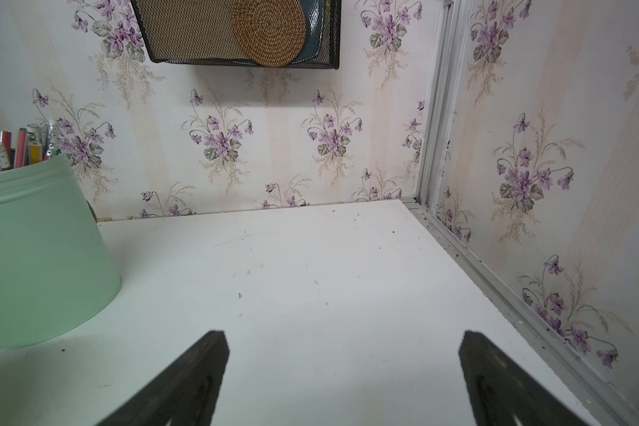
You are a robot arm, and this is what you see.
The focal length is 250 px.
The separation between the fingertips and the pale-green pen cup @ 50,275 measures 30.5 centimeters.
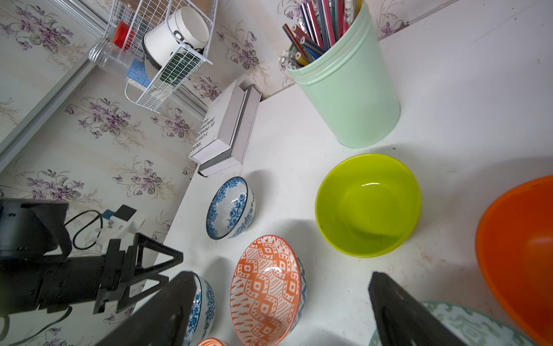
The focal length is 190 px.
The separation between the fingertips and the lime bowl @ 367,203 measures 19.0 centimeters.
